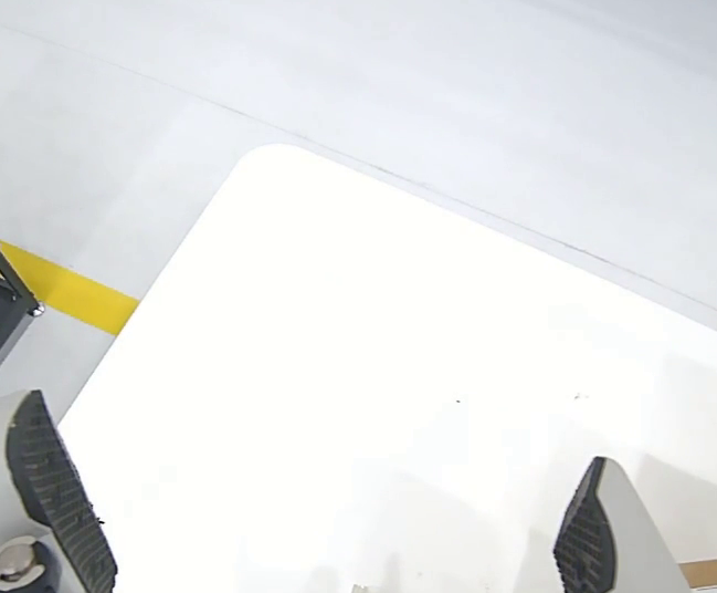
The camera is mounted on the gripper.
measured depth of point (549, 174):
1.55 metres
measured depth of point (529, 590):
0.39 metres
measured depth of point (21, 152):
1.31 metres
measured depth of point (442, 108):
1.62 metres
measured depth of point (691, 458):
0.48 metres
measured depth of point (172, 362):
0.44 metres
